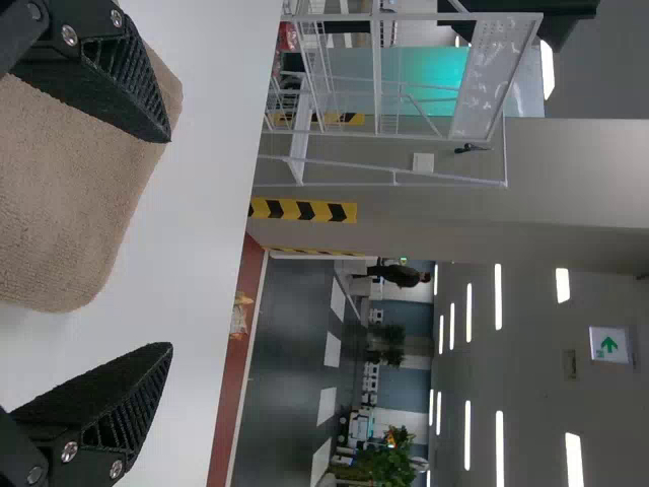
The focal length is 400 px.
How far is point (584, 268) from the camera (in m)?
2.701
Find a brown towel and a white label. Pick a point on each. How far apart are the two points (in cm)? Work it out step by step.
Brown towel: at (75, 172), depth ≈ 24.5 cm
White label: at (606, 342), depth ≈ 273.8 cm
Offset in the image plane ≈ 220.8 cm
Depth offset = 273.8 - 24.5 = 249.3 cm
Distance = √(offset in the image plane² + depth offset²) = √(220.8² + 249.3²) = 333.0 cm
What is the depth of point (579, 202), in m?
2.120
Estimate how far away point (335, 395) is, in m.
7.901
